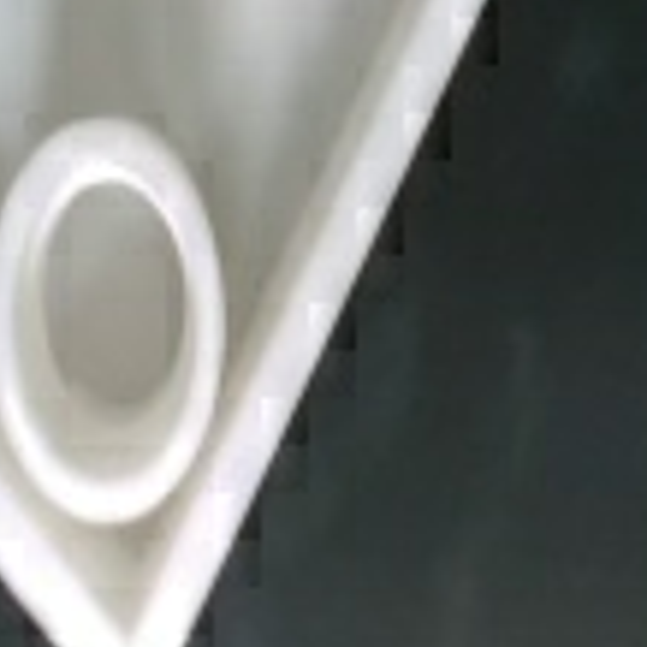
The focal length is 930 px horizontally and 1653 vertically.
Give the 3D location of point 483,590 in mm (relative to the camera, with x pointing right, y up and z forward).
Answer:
(30, -28, 174)

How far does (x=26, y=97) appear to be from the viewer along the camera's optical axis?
15.7cm

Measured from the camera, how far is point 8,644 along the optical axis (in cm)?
16.1

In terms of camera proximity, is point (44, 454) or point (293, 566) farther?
point (293, 566)

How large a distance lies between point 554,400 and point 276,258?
0.178 ft

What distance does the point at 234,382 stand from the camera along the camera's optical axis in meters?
0.154

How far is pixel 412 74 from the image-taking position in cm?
14.0

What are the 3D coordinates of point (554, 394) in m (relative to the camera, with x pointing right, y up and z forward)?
(0.043, -0.007, 0.173)

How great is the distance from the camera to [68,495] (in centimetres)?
14.4

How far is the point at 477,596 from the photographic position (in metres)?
0.174

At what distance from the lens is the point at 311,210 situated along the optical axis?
0.160 metres

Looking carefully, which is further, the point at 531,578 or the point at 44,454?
the point at 531,578

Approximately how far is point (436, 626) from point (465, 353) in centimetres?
2.9

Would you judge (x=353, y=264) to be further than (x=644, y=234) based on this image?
No

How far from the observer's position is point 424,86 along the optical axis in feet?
0.461

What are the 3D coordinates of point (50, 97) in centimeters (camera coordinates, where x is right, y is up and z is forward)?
(-4.5, 2.1, 15.7)

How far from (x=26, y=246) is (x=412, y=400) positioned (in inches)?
2.65

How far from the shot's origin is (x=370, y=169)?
0.140 m

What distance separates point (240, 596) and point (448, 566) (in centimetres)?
3.9
